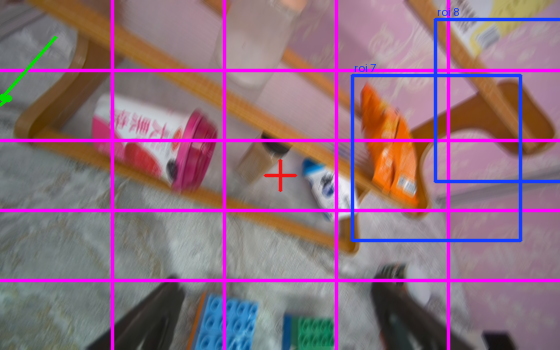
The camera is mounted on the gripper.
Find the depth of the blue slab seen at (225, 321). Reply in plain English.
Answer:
The camera is 8.7 inches from the blue slab seen at (225, 321).
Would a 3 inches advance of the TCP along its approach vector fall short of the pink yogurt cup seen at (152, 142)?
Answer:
yes
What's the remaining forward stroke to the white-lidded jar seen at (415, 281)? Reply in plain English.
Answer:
Approx. 7.3 inches.
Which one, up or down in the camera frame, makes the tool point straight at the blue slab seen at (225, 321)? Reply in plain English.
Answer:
The answer is down.
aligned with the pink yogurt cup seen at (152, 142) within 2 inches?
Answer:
no
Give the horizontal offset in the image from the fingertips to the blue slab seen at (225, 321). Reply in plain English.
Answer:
From here, 2.3 inches to the left.
